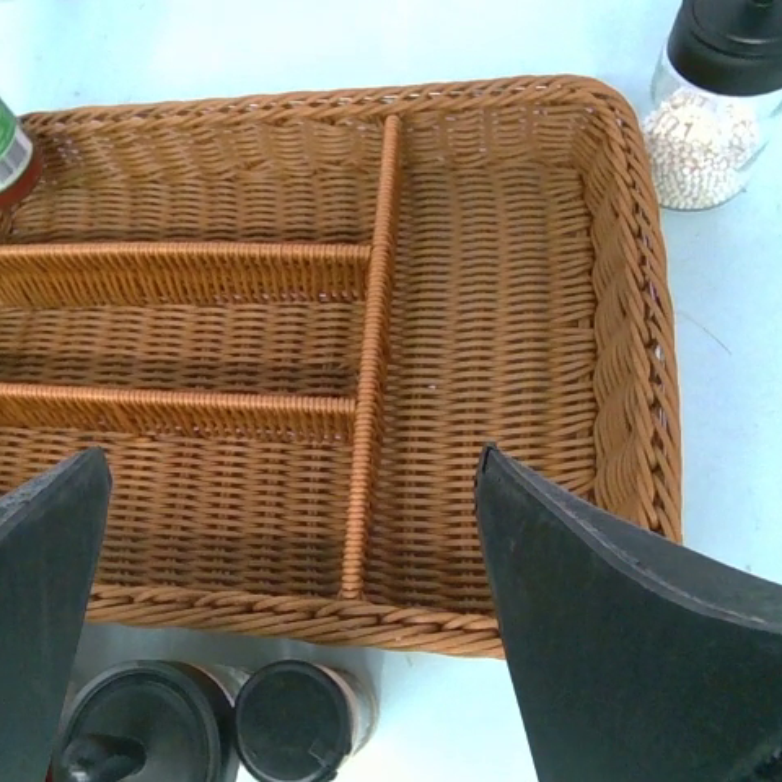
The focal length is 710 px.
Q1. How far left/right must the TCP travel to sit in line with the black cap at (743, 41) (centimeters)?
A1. Approximately 19.9 cm to the right.

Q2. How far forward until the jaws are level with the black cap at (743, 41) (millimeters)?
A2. Around 230 mm to go.

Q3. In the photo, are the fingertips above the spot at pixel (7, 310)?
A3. No.

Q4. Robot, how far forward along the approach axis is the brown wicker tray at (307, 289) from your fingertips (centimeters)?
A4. Around 21.2 cm forward.

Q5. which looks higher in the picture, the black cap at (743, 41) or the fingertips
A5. The black cap at (743, 41) is higher in the picture.

